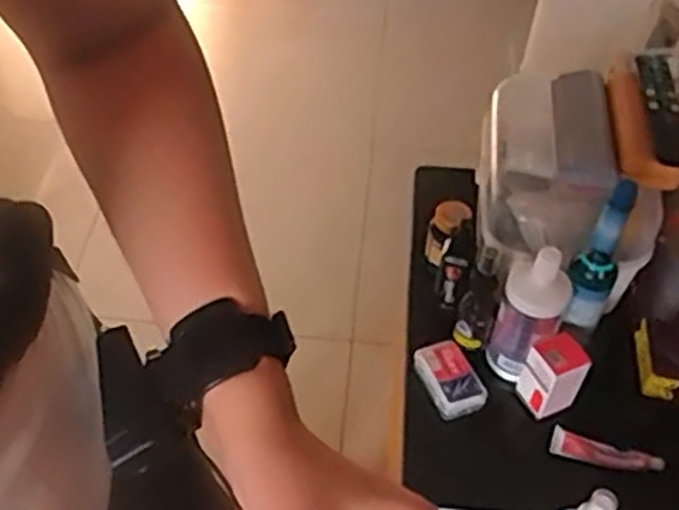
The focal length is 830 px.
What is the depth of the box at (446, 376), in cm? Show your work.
Edge pixels: (431, 344), (469, 414)
Real span ≈ 8.3 cm
Apparent span = √((469 - 431)² + (414 - 344)²) = 80 px
Depth = focal length · real span / apparent span = 830 · 8.3 / 80 = 86.1 cm
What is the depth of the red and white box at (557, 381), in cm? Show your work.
Edge pixels: (570, 335), (532, 415)
Real span ≈ 9.0 cm
Apparent span = √((570 - 532)² + (415 - 335)²) = 89 px
Depth = focal length · real span / apparent span = 830 · 9.0 / 89 = 83.9 cm
